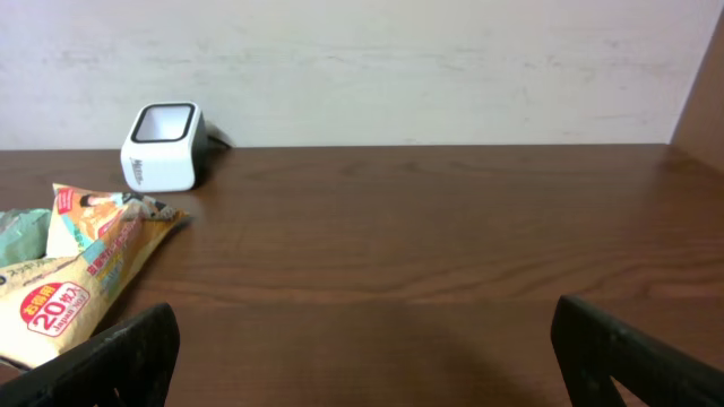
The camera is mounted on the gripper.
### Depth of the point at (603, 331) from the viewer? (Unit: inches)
About 3.0 inches

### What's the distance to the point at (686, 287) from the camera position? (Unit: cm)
About 33.1 centimeters

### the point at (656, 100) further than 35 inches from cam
No

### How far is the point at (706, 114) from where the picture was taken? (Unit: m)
About 0.559 meters

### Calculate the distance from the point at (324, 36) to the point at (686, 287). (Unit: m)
About 0.513 meters

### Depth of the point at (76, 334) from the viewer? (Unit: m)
About 0.257 meters

